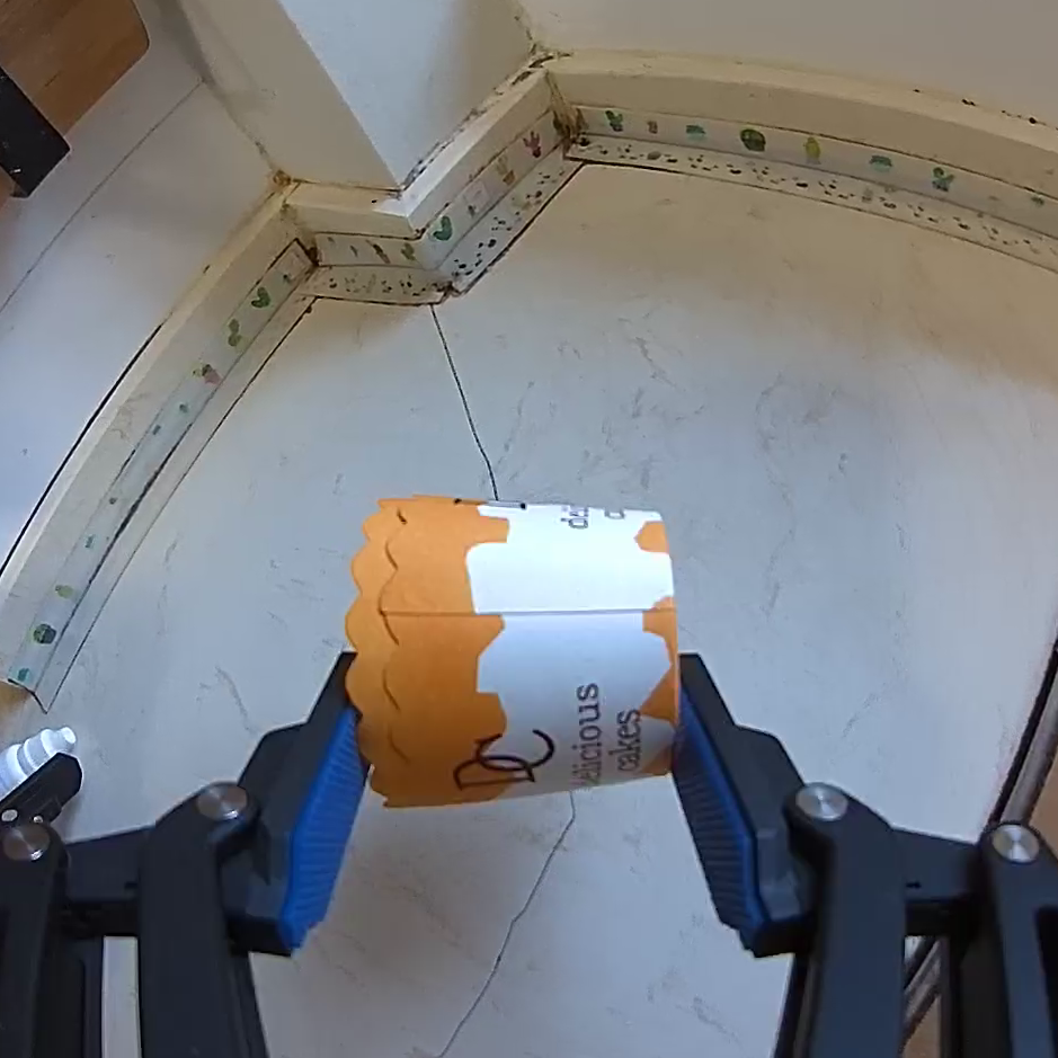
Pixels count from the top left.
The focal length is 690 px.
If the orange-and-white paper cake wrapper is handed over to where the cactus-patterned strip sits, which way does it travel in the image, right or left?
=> right
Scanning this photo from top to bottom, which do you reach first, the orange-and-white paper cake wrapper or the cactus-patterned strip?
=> the cactus-patterned strip
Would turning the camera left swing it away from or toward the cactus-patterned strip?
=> away from
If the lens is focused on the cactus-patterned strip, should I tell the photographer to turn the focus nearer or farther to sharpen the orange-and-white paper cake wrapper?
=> nearer
